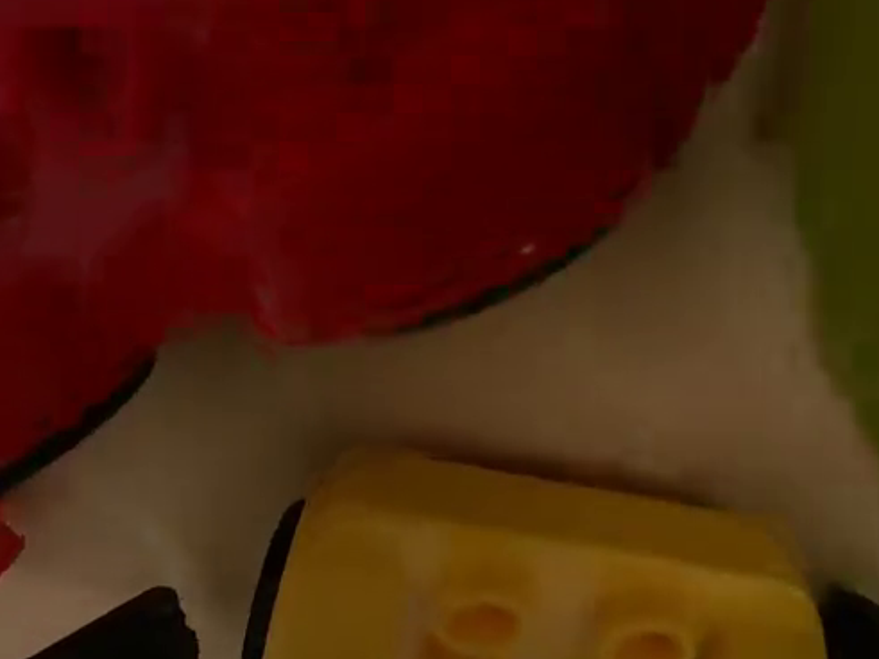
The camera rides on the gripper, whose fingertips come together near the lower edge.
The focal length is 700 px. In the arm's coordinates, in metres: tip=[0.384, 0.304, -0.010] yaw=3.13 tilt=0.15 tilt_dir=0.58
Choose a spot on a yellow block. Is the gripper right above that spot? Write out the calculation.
Yellow block: pixel (543, 658)
Where the gripper would land: (498, 631)
Gap right in the image ~ 0.007 m
Gap up in the image ~ 0.017 m (measured parallel to the ground, though from here the point appears below the landing spot)
Image right, in the arm's axes = (cos(yaw), sin(yaw)) = (cos(3.13), sin(3.13)) = (-1.000, 0.012)
Image up, in the arm's axes = (-sin(yaw), cos(yaw)) = (-0.012, -1.000)
Move = gap right * image right + gap up * image up = 0.007 * (-1.000, 0.012) + 0.017 * (-0.012, -1.000) = (-0.007, -0.017) m
Goal = tip + move = (0.384, 0.304) + (-0.007, -0.017) = (0.377, 0.287) m
Distance to move = sqrt((-0.007)**2 + (-0.017)**2) = 0.018 m
Lined up (within 0.02 m)? 0.018 < 0.02, so yes
